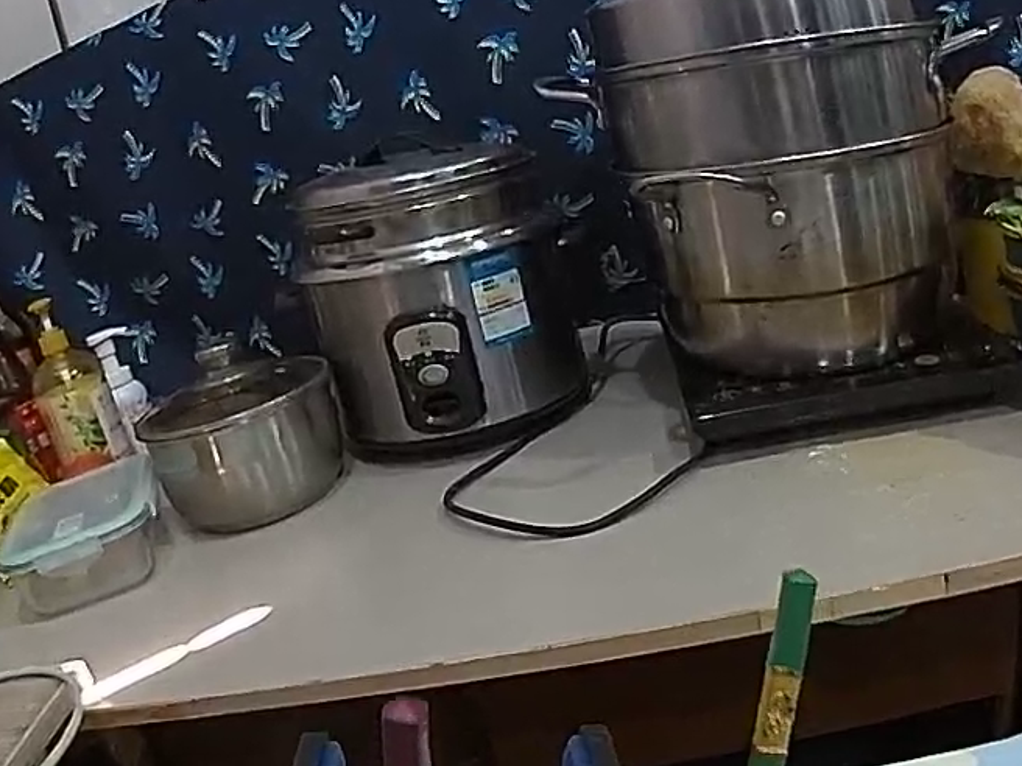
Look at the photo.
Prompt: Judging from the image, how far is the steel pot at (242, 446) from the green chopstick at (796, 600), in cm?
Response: Estimated: 68.5 centimeters.

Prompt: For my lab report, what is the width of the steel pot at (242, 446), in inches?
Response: Close to 7.0 inches.

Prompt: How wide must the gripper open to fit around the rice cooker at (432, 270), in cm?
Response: Maybe 23.2 centimeters.

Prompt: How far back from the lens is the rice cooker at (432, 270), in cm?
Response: It's 79.7 centimeters away.

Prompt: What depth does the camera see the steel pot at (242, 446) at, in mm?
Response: Estimated at 824 millimeters.

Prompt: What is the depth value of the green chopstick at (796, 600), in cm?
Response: The depth is 19.3 centimeters.

